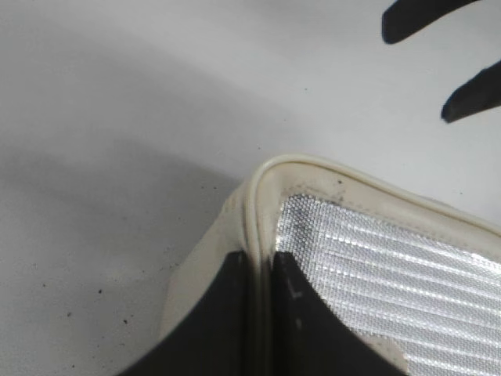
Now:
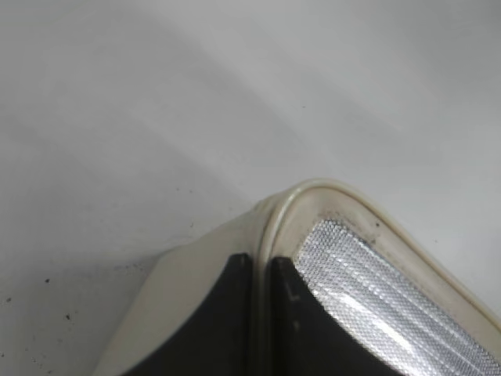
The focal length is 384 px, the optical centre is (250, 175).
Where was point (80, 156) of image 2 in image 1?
[107, 171]
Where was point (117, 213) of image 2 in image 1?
[150, 216]
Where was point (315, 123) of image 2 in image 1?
[315, 101]
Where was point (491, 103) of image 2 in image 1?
[484, 50]
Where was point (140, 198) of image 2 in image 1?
[168, 199]
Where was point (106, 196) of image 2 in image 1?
[138, 202]
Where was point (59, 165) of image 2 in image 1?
[91, 183]
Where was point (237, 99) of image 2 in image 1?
[238, 93]
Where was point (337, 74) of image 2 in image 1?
[327, 51]
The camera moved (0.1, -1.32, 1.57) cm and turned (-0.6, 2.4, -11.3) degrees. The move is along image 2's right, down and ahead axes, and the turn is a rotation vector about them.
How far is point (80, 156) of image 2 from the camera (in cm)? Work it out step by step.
In image 1: (107, 171)
Lens distortion: small
Without the rotation = (107, 171) rotated by (0.6, -2.4, 11.3) degrees = (92, 137)
Shift in y = 137 - 156 = -19 px
Pixels from centre = 137 - 175 = -38 px
Depth = (focal length * move down - pixels from centre * move ahead) / shift = (384 * (-1.32) - (-38) * 1.57) / (-19) = (-506.88 - (-59.66)) / (-19) = -447.22 / (-19) = 23.5 cm
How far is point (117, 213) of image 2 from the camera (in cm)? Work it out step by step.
In image 1: (150, 216)
Lens distortion: small
Without the rotation = (150, 216) rotated by (0.6, -2.4, 11.3) degrees = (127, 190)
Shift in y = 190 - 213 = -23 px
Pixels from centre = 190 - 175 = 15 px
Depth = (focal length * move down - pixels from centre * move ahead) / shift = (384 * (-1.32) - 15 * 1.57) / (-23) = (-506.88 - 23.55) / (-23) = -530.43 / (-23) = 23.1 cm
